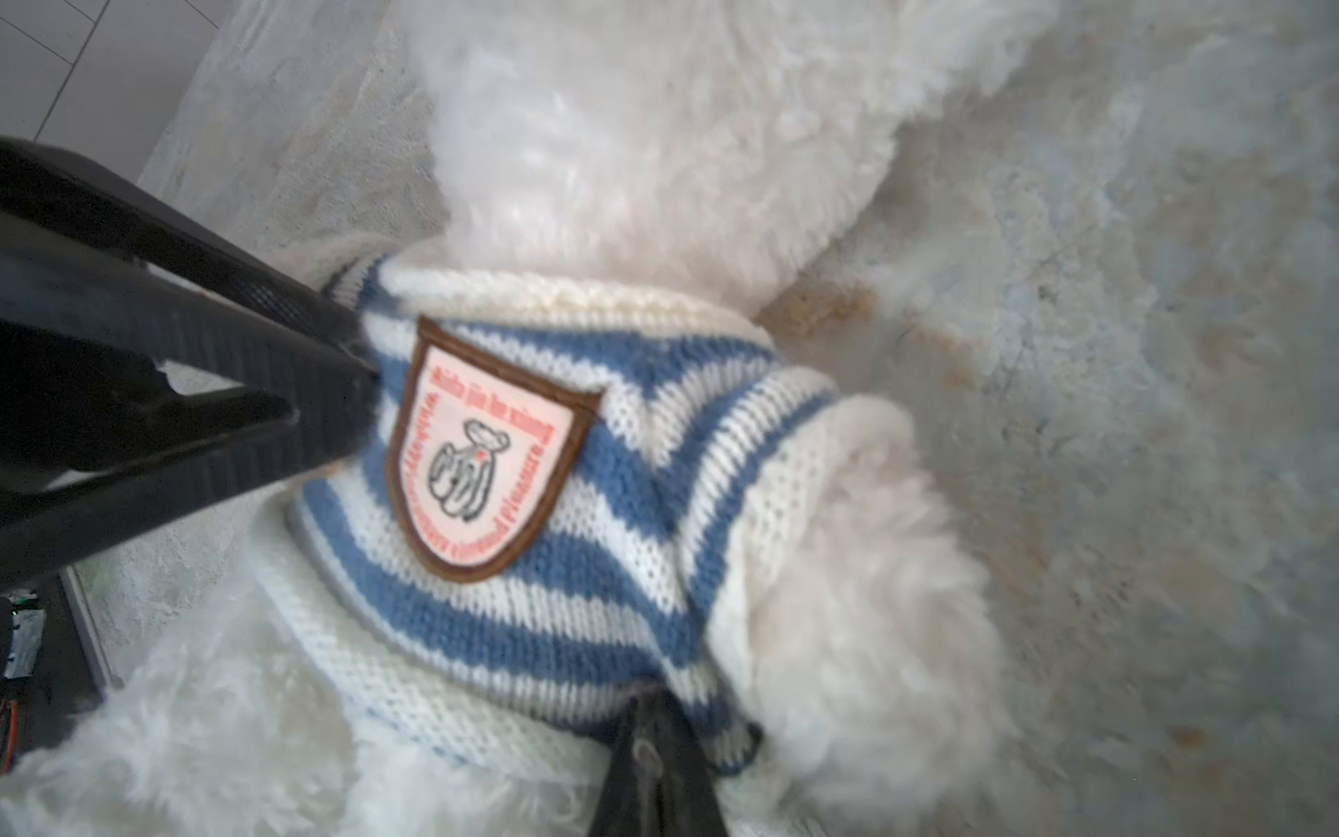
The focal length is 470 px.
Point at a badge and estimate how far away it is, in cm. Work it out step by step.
Pixel: (490, 425)
Opposite edges: (424, 561), (510, 364)
Apparent span = sqrt((510 - 424)**2 + (561 - 364)**2) = 215 px
True span ~ 3.5 cm
Distance from the camera = focal length * true span / apparent span = 470 * 3.5 / 215 = 7.7 cm
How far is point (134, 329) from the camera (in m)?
0.073
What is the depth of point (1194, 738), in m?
0.096
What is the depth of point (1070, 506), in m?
0.111
